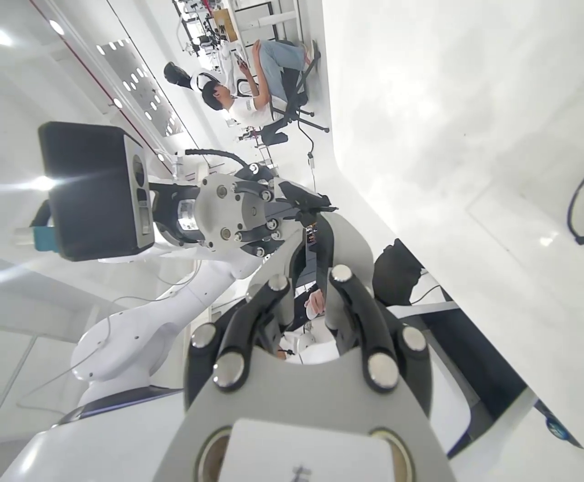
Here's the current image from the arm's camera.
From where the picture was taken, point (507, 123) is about 0.14 m away.
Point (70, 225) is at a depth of 0.10 m.
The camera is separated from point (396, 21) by 0.21 m.
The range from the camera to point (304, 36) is 2.07 m.
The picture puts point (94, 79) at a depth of 4.53 m.
